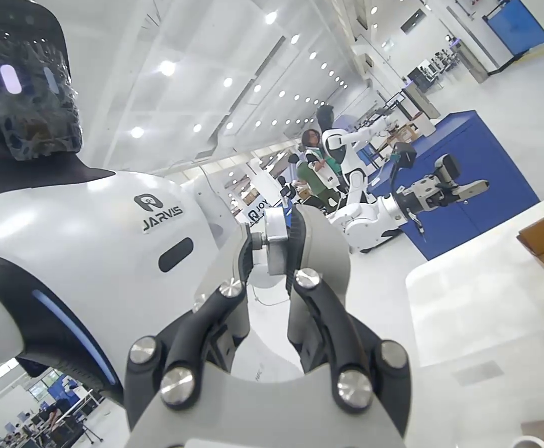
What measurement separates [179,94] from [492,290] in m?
5.291

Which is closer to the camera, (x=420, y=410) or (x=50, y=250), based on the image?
(x=50, y=250)

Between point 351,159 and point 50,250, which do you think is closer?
point 50,250

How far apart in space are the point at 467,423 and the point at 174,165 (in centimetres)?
646.6

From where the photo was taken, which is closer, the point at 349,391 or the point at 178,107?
the point at 349,391

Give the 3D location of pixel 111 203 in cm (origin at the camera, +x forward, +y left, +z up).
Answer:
(28.6, 19.6, 2.5)

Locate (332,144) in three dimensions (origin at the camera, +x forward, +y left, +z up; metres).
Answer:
(2.047, -0.539, 0.676)

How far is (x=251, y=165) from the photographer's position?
6.352 m

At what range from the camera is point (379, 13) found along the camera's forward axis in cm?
584.3

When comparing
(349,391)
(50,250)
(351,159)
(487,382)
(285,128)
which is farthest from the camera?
(285,128)

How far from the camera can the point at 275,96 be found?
661.6cm

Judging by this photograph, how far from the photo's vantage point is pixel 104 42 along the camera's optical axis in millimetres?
2983

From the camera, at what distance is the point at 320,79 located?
661.1 centimetres

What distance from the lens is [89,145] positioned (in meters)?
3.883

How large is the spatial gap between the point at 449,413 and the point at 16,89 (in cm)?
76.4

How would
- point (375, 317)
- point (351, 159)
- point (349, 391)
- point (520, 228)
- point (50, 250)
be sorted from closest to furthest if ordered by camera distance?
point (349, 391) → point (50, 250) → point (520, 228) → point (375, 317) → point (351, 159)

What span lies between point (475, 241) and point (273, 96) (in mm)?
7004

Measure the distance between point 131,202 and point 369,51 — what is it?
8062mm

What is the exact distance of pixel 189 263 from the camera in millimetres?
342

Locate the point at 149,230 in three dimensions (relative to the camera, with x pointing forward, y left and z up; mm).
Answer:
(288, 147, -8)

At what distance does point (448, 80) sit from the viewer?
532.0 centimetres

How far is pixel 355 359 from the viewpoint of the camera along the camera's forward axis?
2.53 inches

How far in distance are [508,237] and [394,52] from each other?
7708mm
